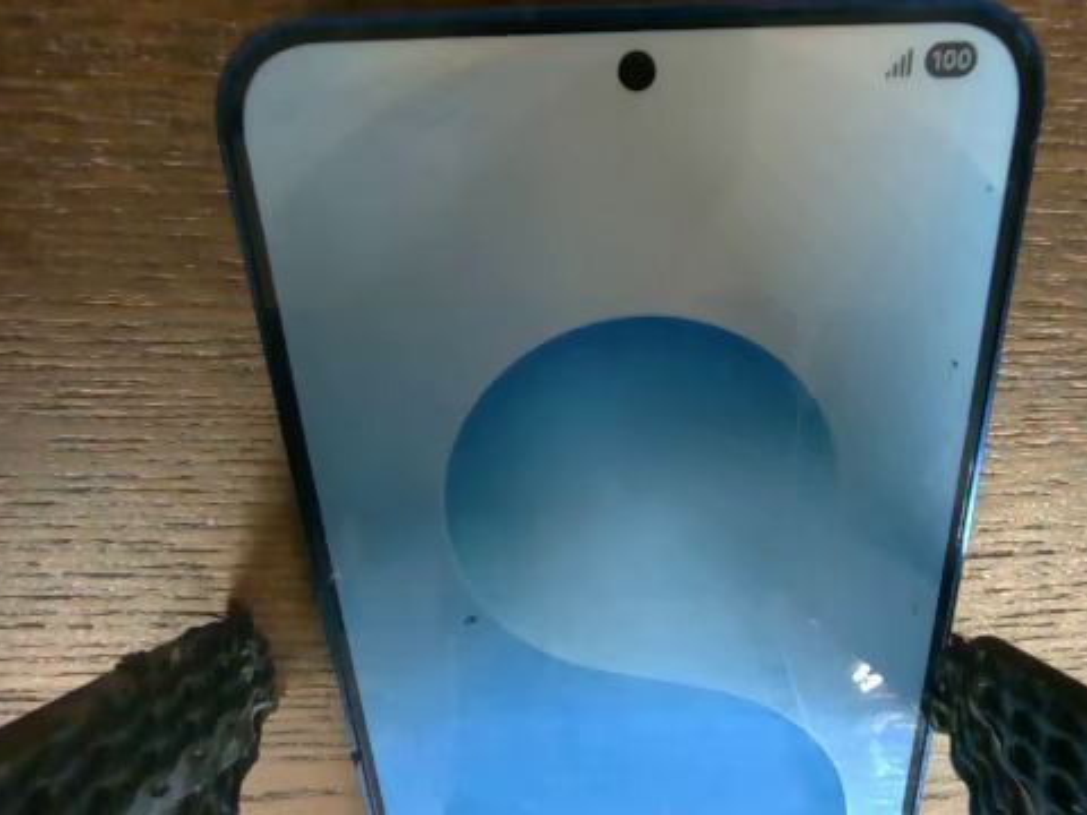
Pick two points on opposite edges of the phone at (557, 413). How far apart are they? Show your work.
Actual size ≈ 7.8 cm
Opposite edges: (279, 417), (988, 407)
Size in the image = √((988 − 279)² + (417 − 407)²) = 709 px
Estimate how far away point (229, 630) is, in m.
0.089
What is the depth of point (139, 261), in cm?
7.9
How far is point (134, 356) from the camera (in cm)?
8.3
